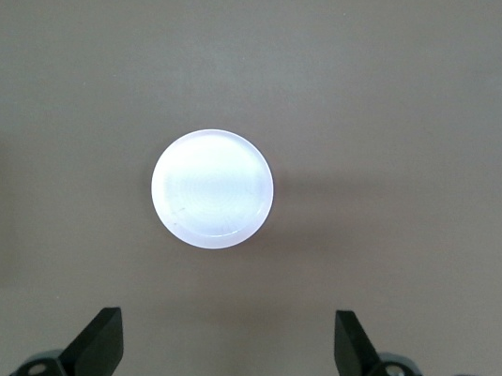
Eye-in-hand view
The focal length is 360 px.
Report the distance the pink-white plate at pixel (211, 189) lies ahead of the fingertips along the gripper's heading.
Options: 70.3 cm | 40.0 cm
40.0 cm

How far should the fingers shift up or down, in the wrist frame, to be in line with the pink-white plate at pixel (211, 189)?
up: 0.9 cm

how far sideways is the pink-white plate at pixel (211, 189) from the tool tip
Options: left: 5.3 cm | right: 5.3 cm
left: 5.3 cm

